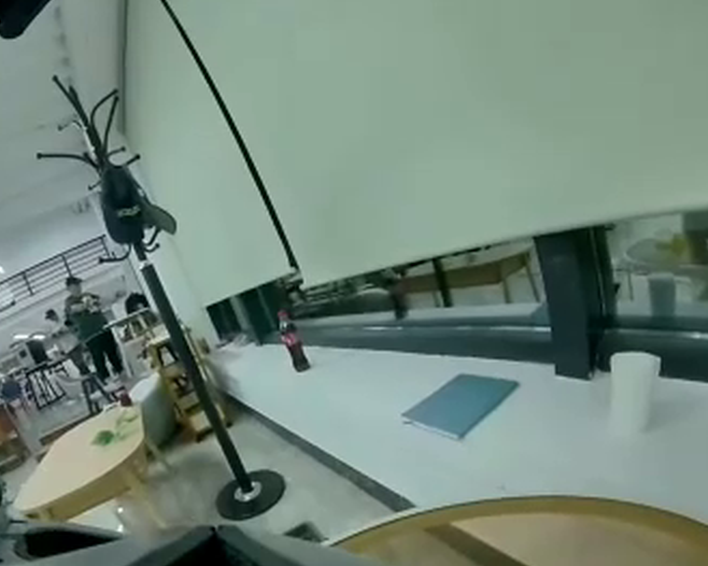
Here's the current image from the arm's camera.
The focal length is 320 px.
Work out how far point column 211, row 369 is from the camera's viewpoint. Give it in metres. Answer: 2.23m.
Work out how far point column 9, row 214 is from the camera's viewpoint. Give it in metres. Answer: Roughly 2.42m from the viewpoint.
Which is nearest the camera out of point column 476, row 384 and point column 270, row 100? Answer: Point column 476, row 384, it seems.
